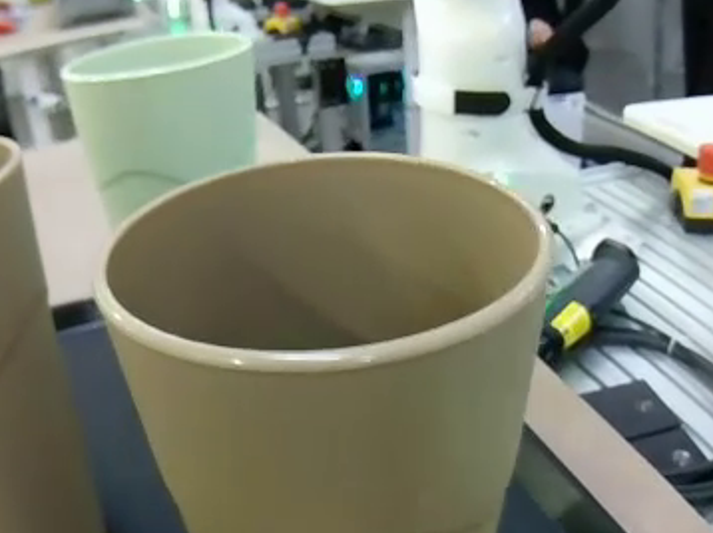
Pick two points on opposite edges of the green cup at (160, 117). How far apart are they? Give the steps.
Actual span ≈ 7.9 cm
Endpoints: (84, 145), (254, 84)
Span in pixels = sqrt((254 - 84)^2 + (145 - 84)^2) = 181 px
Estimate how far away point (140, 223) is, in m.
0.149
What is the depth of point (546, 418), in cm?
31.8
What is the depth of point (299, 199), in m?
0.171
